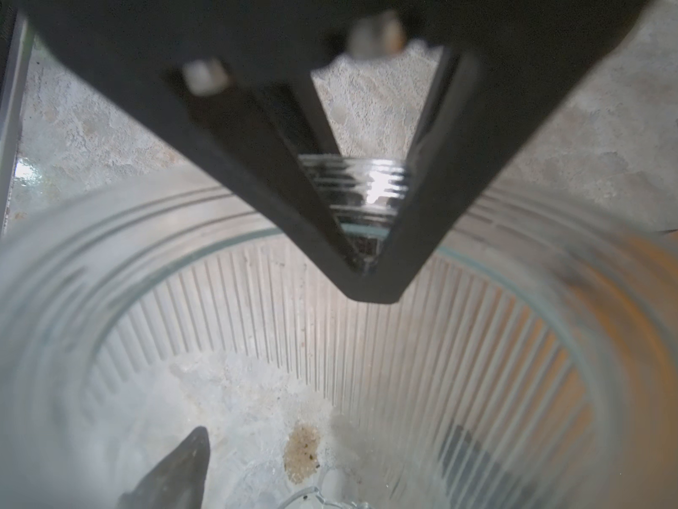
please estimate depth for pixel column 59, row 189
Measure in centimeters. Its depth is about 21 centimeters.
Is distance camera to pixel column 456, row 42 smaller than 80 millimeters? Yes
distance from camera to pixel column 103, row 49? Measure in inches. It's roughly 2 inches from the lens.
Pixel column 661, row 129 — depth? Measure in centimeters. It's 25 centimeters away.
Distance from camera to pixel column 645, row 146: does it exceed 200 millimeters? Yes
